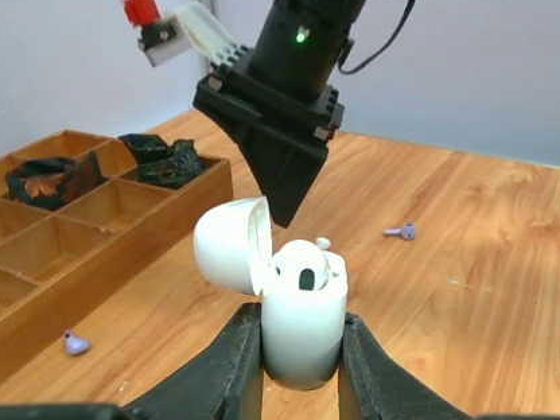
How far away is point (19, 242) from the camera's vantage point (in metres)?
0.480

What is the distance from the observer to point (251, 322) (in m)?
0.127

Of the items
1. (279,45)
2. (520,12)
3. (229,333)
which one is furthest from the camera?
(520,12)

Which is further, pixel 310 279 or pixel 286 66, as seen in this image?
pixel 286 66

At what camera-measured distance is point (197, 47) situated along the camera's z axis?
0.377 meters

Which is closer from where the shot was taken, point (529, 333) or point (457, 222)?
point (529, 333)

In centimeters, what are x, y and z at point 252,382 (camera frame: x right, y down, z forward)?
(-0.6, 3.6, 10.8)

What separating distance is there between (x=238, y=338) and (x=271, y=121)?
0.277 m

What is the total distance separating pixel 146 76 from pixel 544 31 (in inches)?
22.81

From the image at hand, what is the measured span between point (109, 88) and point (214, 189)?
12.52 inches

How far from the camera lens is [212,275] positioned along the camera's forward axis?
0.125 meters

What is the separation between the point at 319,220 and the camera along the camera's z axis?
1.874 ft

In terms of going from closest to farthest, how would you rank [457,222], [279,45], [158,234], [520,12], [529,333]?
[279,45]
[529,333]
[158,234]
[457,222]
[520,12]

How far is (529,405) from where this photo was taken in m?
0.335

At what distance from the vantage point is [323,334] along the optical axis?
0.116 metres

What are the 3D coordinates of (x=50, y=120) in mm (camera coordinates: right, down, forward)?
(-305, -118, 723)

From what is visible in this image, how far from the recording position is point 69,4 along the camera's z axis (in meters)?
0.716

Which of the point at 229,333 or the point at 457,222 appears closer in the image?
the point at 229,333

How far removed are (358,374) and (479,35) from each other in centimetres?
73.3

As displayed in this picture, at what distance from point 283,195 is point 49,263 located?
254 mm

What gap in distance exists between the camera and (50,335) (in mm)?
416

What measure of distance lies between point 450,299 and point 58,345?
324 mm

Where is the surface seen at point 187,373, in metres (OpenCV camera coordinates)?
(-0.017, 0.030, 0.095)
